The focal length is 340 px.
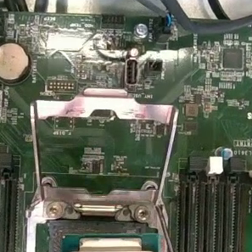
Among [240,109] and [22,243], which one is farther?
[240,109]

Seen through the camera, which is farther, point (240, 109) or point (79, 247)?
point (240, 109)

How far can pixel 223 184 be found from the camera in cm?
18.3

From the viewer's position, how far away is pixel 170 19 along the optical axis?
0.173 meters

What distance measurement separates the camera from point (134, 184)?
18.3 cm

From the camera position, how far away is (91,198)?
176 mm

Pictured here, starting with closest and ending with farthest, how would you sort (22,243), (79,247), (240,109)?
1. (79,247)
2. (22,243)
3. (240,109)

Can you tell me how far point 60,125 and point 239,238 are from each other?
11.3 centimetres

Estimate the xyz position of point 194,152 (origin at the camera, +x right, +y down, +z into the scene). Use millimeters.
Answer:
(37, 15, 189)

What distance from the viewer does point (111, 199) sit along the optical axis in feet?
0.580

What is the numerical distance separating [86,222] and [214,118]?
3.55 inches

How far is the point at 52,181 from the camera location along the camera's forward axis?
0.178 metres

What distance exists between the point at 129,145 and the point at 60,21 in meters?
0.079

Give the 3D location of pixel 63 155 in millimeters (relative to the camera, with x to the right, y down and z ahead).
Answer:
(-34, 16, 181)

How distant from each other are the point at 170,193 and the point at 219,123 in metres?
0.047

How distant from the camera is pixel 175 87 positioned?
0.628 ft

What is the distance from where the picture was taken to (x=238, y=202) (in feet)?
0.600

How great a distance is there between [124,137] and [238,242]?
8.2 centimetres

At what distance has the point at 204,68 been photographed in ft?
0.638

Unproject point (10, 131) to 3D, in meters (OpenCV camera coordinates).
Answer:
(-0.063, 0.003, 0.179)

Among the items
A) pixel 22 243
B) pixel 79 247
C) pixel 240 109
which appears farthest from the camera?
pixel 240 109

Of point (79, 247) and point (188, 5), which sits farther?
point (188, 5)
